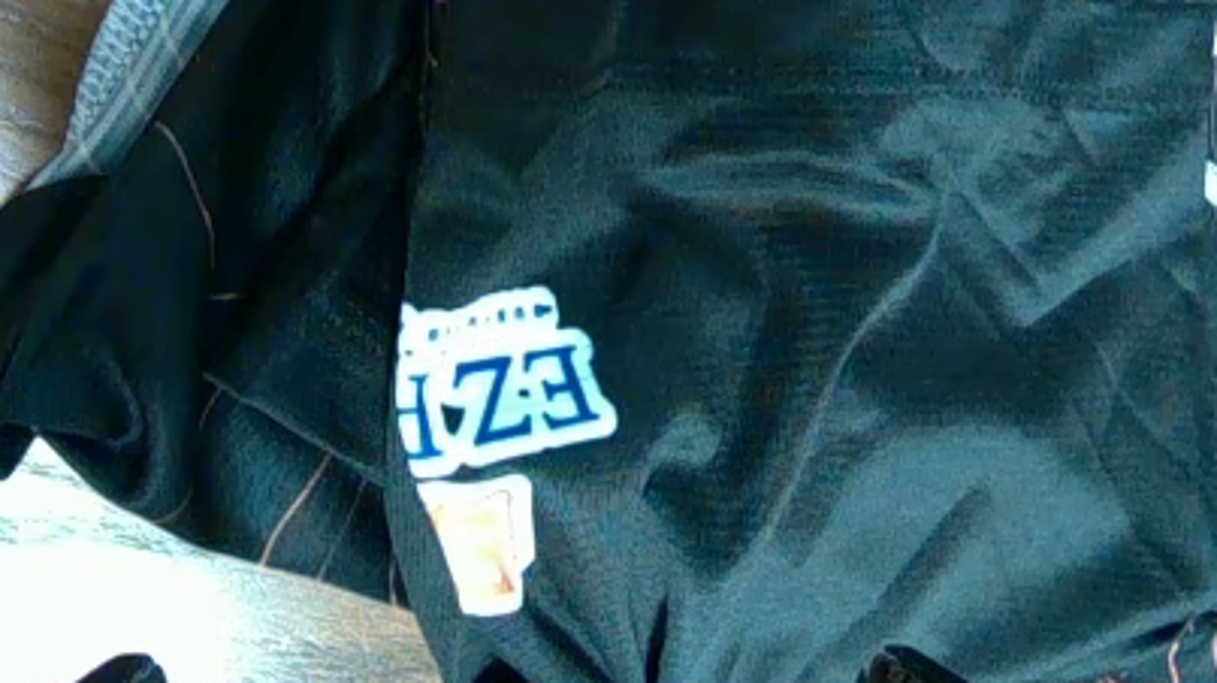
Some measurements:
How wide is the orange logo where the fingers would close on it? Answer "missing" if you can't see it. 13 millimeters wide.
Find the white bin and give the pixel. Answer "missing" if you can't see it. missing
